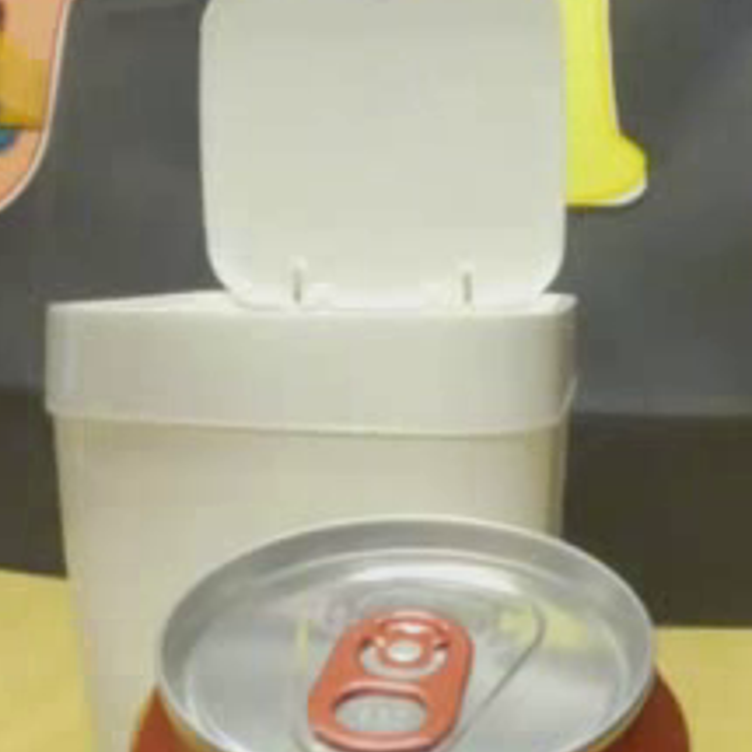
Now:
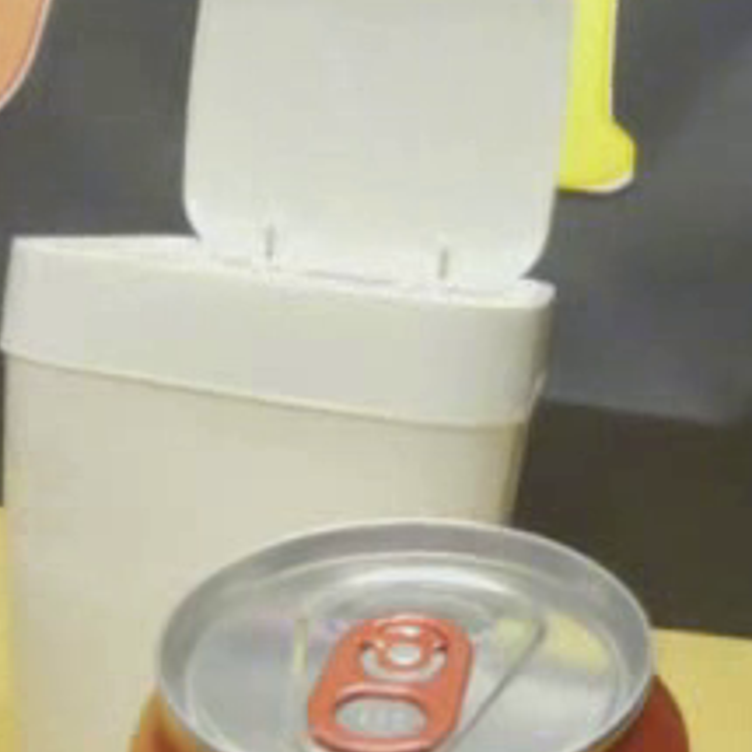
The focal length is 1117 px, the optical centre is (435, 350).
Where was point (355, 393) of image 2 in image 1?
[388, 414]
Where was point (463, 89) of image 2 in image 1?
[465, 117]
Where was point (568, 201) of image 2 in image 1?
[583, 216]
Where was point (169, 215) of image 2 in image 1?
[197, 272]
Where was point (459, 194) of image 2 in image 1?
[476, 220]
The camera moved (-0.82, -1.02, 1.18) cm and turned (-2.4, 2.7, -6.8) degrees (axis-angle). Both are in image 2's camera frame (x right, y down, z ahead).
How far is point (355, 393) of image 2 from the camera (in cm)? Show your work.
Same point in image 1: (388, 414)
Lens distortion: too large to triangulate
Depth by eye: about 37.8 cm
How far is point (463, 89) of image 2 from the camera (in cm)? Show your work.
Same point in image 1: (465, 117)
Lens distortion: too large to triangulate
Depth by eye: about 53.6 cm
